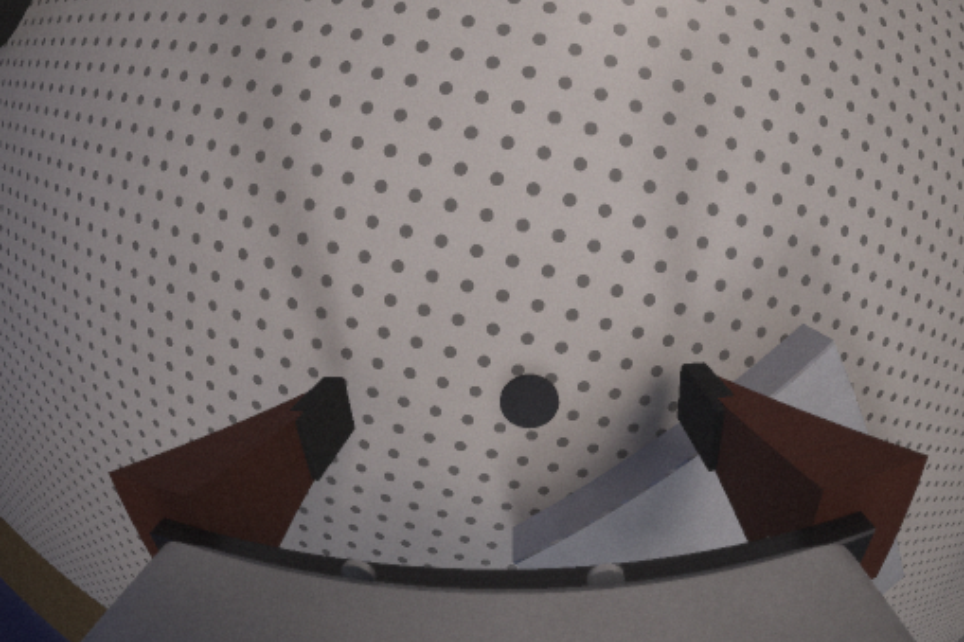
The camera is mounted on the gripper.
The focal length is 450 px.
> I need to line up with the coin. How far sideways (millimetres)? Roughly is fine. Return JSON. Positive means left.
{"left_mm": -5}
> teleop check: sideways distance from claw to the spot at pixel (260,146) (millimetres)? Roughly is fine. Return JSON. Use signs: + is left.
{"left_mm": 79}
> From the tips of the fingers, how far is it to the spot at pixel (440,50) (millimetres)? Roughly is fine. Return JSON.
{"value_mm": 104}
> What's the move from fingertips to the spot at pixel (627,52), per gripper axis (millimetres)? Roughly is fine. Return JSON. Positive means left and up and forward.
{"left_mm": -34, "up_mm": 102, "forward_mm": 12}
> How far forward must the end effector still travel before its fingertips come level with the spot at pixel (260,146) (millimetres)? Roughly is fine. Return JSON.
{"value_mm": 7}
